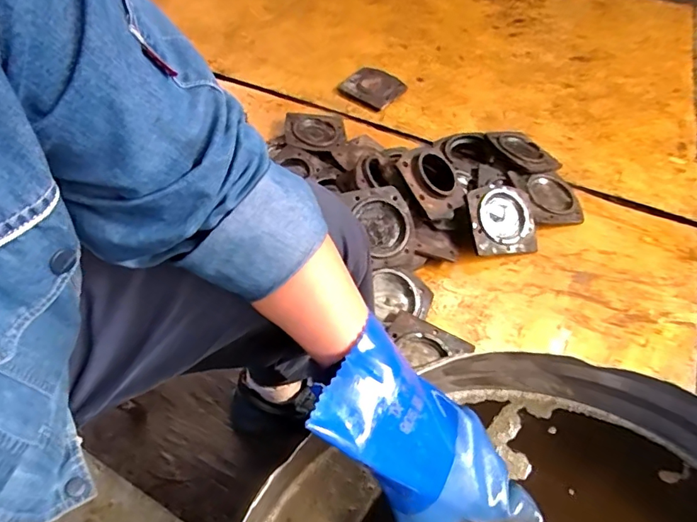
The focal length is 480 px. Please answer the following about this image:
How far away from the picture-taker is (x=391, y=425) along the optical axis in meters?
0.335

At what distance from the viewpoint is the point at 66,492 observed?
39.6 centimetres

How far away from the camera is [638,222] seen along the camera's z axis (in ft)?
3.966

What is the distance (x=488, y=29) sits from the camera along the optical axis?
6.869ft

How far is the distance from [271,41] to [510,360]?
173.2 cm

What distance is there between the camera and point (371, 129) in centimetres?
135.5

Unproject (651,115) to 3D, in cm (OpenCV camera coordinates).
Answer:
(94.6, -45.7, 158.8)

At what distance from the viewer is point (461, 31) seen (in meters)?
2.061

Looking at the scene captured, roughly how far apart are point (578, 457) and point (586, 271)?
2.200 ft

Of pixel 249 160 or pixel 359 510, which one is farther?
pixel 359 510

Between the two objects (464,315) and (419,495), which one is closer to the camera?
(419,495)

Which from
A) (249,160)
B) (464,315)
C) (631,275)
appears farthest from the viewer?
(631,275)

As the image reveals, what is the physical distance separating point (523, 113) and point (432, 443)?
54.93 inches

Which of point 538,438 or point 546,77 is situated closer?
point 538,438

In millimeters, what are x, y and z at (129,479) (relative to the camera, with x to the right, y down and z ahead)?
(-345, 344, 734)

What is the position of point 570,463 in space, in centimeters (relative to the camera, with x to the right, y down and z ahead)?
(22.0, 20.2, 49.9)

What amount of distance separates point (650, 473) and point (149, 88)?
1.862ft

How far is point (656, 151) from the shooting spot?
4.665ft

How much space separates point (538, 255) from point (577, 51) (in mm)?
1319

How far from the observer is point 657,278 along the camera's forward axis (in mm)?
1105

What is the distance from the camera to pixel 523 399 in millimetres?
535

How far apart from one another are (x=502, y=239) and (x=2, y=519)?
98.2cm

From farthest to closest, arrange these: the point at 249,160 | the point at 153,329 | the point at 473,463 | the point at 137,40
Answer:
1. the point at 153,329
2. the point at 473,463
3. the point at 249,160
4. the point at 137,40
